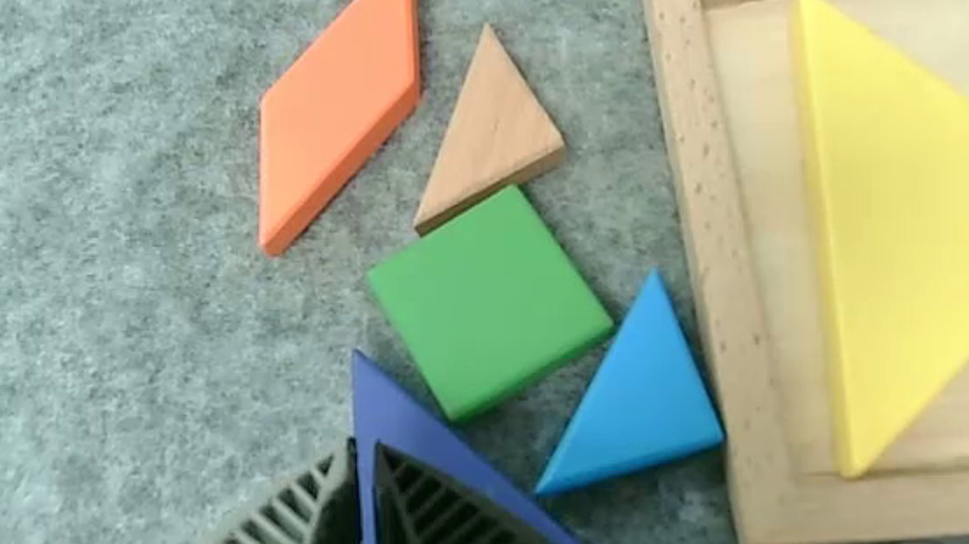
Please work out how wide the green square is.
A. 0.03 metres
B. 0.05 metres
A

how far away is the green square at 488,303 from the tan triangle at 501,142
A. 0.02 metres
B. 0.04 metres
B

